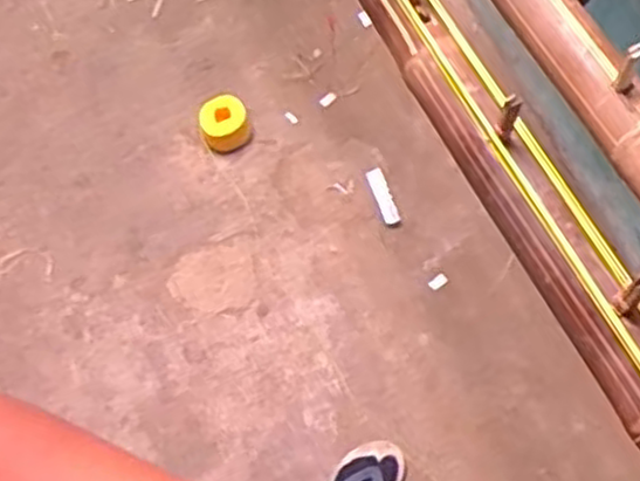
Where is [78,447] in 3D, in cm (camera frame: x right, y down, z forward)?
(-12.0, 10.3, 44.1)

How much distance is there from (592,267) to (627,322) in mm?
57

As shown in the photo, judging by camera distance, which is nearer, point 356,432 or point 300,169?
point 356,432

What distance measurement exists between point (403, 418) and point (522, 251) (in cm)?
90.4

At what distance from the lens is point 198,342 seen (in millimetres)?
1632

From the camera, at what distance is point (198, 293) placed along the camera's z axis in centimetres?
170.3

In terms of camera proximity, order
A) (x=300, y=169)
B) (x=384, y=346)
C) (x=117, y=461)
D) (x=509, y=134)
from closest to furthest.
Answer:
(x=117, y=461) → (x=509, y=134) → (x=384, y=346) → (x=300, y=169)

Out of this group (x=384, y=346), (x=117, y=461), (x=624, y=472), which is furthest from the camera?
(x=384, y=346)

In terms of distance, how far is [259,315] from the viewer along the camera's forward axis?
1672mm

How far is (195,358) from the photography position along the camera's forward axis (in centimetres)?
162.4

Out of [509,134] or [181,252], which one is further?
[181,252]

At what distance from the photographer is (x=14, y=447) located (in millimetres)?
434

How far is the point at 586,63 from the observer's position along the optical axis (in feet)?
2.621

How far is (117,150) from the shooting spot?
5.941 feet

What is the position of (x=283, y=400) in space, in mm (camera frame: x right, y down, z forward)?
(-66, 296, 1596)

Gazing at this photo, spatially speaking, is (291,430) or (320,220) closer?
(291,430)

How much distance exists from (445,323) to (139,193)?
2.213ft

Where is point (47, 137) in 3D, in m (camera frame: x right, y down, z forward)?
(-0.579, -0.221, 1.847)

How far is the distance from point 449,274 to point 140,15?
0.948 metres

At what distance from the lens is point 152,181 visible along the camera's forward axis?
1.778 meters

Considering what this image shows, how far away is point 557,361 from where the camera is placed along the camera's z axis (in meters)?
1.570

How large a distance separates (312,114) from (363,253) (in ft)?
1.171

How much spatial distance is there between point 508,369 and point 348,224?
0.441 metres
